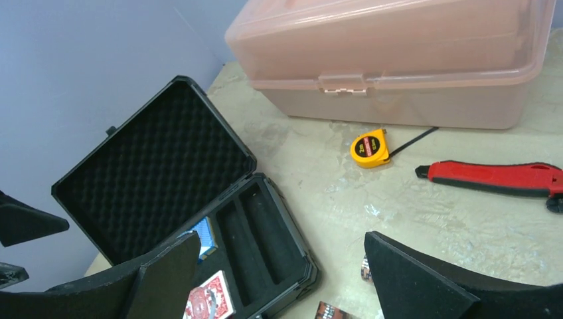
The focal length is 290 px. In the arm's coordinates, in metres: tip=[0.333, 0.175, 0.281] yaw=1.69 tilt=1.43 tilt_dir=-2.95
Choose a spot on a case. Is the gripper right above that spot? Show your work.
Case: at (166, 176)
Going straight down, the gripper lands: below the image
Error right in the image ≈ -0.324 m
Error up in the image ≈ 0.247 m
Image right, in the arm's axes = (cos(yaw), sin(yaw)) = (cos(1.69), sin(1.69)) = (-0.119, 0.993)
Image up, in the arm's axes = (-sin(yaw), cos(yaw)) = (-0.993, -0.119)
Move = error right · image right + error up · image up = -0.324 · (-0.119, 0.993) + 0.247 · (-0.993, -0.119) = (-0.207, -0.351) m
New position = tip + move = (0.333, 0.175) + (-0.207, -0.351) = (0.126, -0.176) m
Distance to move = √((-0.207)² + (-0.351)²) = 0.407 m
Lined up (within 0.02 m)? 0.407 ≥ 0.02, so no
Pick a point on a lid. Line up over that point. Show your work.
Lid: at (172, 159)
Going straight down, the gripper lands: below the image
Error right in the image ≈ -0.301 m
Error up in the image ≈ 0.269 m
Image right, in the arm's axes = (cos(yaw), sin(yaw)) = (cos(1.69), sin(1.69)) = (-0.119, 0.993)
Image up, in the arm's axes = (-sin(yaw), cos(yaw)) = (-0.993, -0.119)
Move = error right · image right + error up · image up = -0.301 · (-0.119, 0.993) + 0.269 · (-0.993, -0.119) = (-0.231, -0.331) m
New position = tip + move = (0.333, 0.175) + (-0.231, -0.331) = (0.102, -0.156) m
Distance to move = √((-0.231)² + (-0.331)²) = 0.404 m
Lined up already (within 0.02 m)? 0.404 ≥ 0.02, so no
